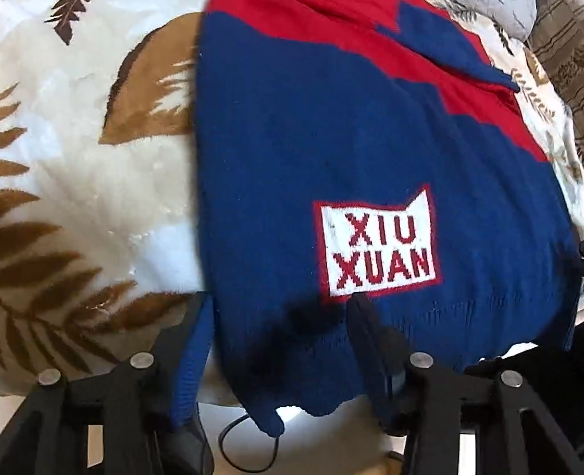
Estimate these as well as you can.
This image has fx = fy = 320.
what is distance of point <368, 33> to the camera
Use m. Roughly 0.23 m
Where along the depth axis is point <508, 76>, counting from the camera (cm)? Roughly 31 cm
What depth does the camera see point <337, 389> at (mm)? Roughly 137 mm
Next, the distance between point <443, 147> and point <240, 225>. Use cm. Roughly 16 cm
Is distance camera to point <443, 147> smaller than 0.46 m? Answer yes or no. Yes
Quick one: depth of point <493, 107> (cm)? Roughly 28 cm
